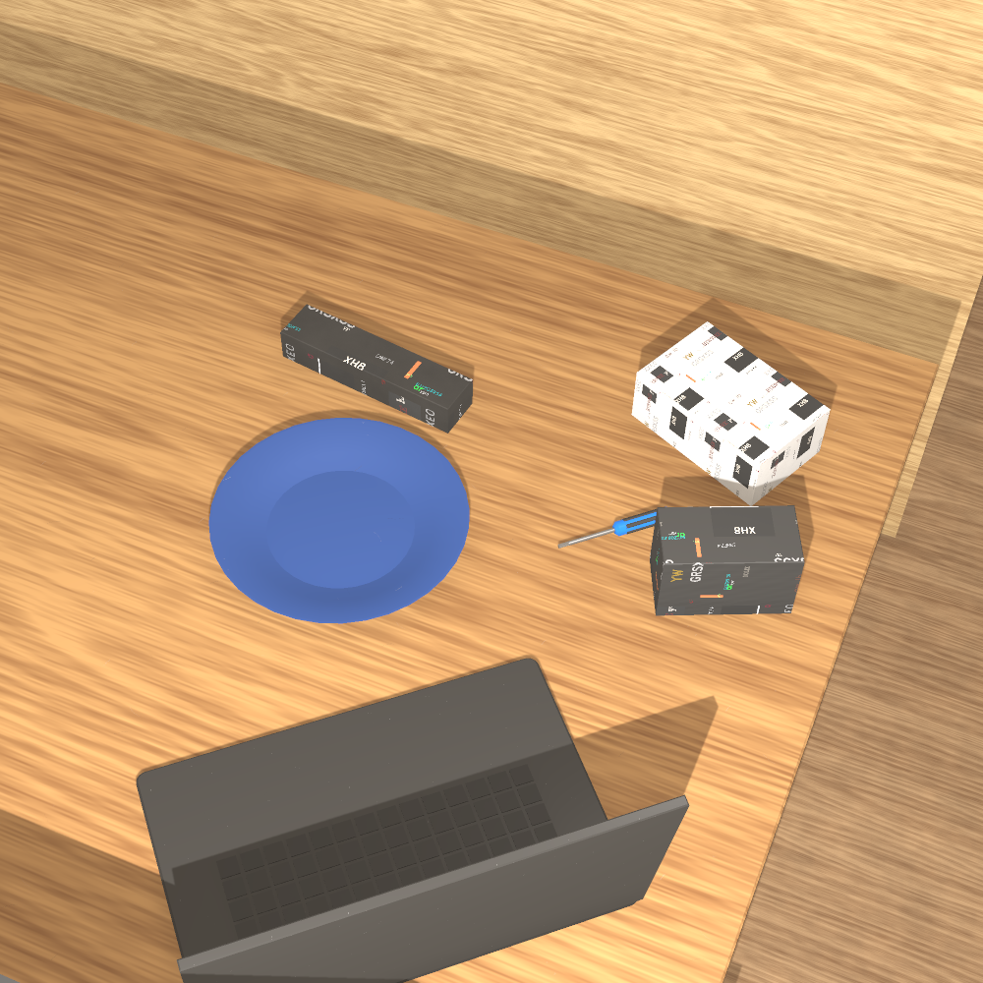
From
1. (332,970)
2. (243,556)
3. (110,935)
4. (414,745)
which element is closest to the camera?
(332,970)

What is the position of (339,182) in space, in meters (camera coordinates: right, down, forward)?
(-0.209, -0.424, 2.359)

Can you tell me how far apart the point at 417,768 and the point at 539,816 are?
109mm

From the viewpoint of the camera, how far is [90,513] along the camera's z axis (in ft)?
5.212

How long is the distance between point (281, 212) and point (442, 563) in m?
0.512

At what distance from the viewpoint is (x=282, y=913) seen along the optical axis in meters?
1.333

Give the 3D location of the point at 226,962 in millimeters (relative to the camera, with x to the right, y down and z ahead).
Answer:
(-170, 302, 1103)

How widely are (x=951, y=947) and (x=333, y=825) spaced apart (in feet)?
3.280

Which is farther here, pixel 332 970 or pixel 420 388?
pixel 420 388

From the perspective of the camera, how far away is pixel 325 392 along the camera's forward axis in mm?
1686

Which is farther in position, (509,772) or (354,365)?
(354,365)

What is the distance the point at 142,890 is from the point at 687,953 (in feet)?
1.413

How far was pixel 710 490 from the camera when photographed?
1617 millimetres

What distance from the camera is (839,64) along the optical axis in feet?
6.240

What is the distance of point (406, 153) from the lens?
2.268 m

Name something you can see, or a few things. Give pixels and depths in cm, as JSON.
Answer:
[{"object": "plate", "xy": [339, 520], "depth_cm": 158.3}]

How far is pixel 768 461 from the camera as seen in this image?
156.6 cm

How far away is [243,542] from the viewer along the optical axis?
1.556 meters
